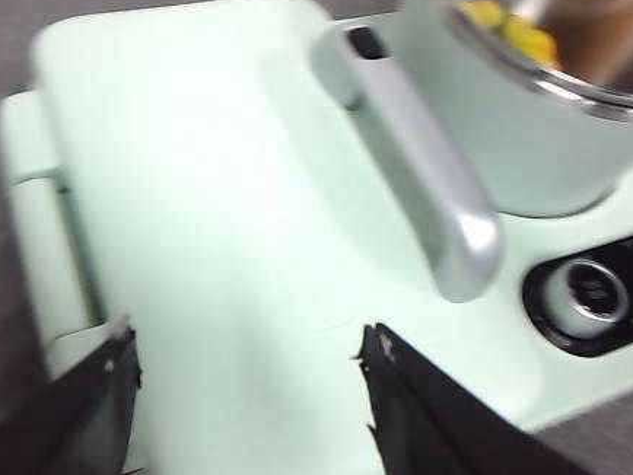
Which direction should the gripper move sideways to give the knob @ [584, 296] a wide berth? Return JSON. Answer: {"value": "left"}
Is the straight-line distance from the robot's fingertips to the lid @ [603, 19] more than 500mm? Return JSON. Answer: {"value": false}
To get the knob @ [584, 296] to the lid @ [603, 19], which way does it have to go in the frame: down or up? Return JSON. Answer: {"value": "up"}
